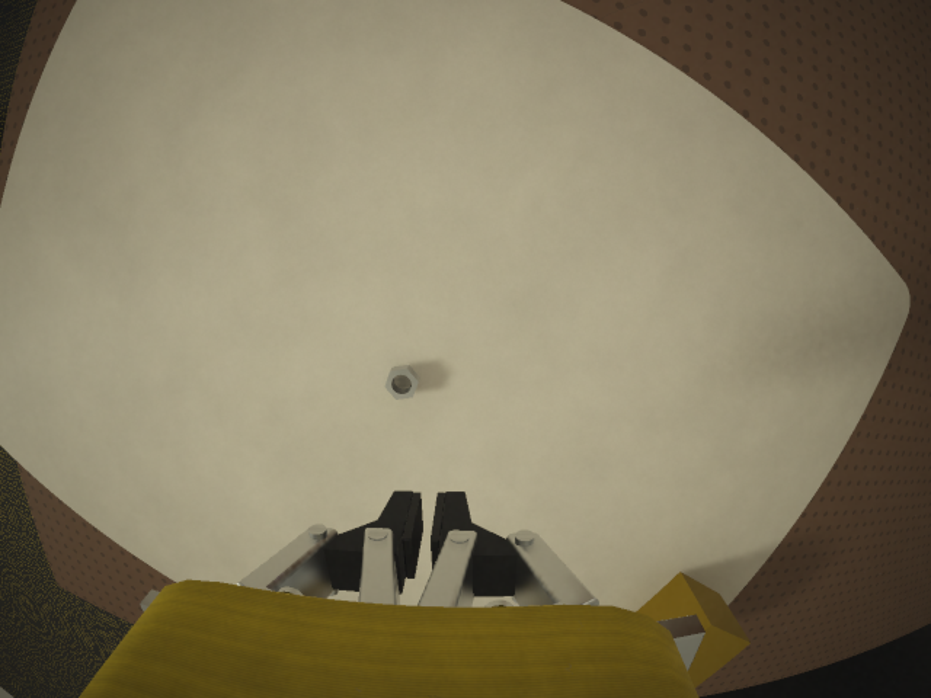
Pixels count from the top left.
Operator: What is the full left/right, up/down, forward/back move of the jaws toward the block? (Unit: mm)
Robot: 142 mm to the right / 109 mm down / 44 mm forward
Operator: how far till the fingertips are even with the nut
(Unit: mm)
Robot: about 71 mm
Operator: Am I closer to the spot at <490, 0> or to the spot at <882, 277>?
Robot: the spot at <490, 0>
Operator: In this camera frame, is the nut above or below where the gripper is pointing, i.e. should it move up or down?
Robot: up
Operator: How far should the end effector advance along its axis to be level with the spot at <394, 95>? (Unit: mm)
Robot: about 75 mm
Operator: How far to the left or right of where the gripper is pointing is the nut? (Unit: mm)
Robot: 19 mm to the left
